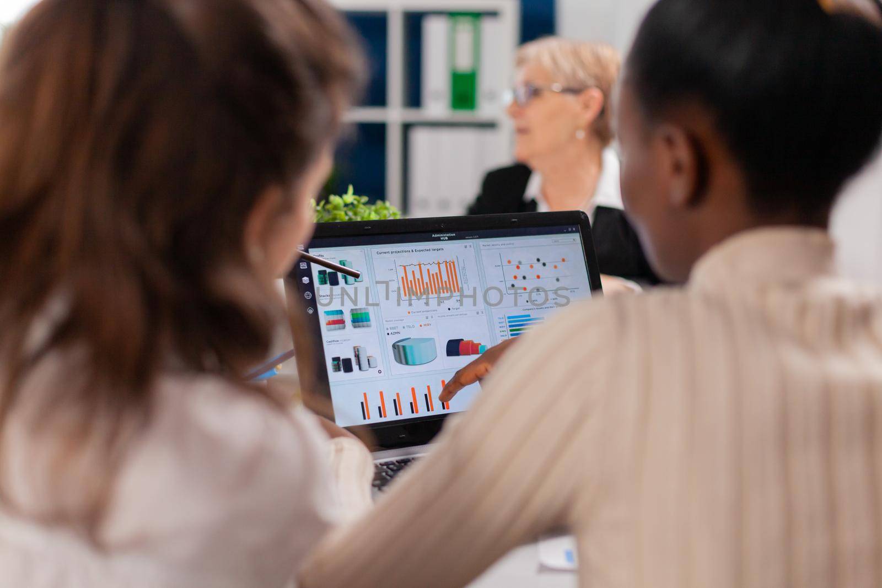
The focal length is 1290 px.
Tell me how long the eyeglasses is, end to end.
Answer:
about 0.15 m
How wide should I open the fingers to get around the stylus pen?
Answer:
about 0.01 m
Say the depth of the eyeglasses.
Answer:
about 2.41 m
